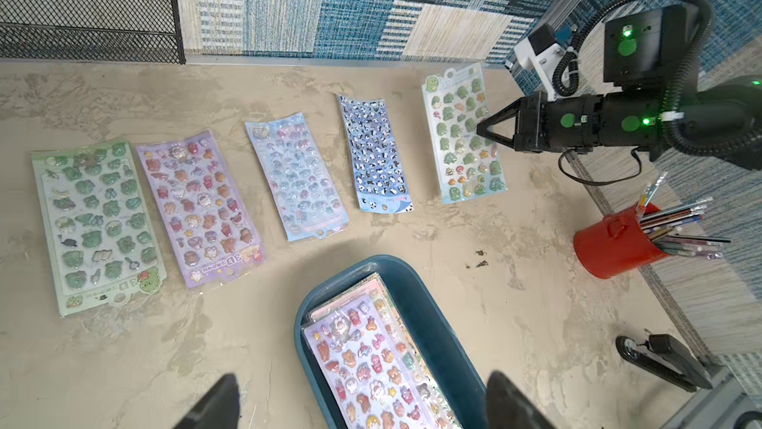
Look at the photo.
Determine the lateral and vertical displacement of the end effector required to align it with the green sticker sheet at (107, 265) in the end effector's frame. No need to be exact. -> left 28 cm and down 13 cm
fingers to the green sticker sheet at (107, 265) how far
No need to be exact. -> 38 cm
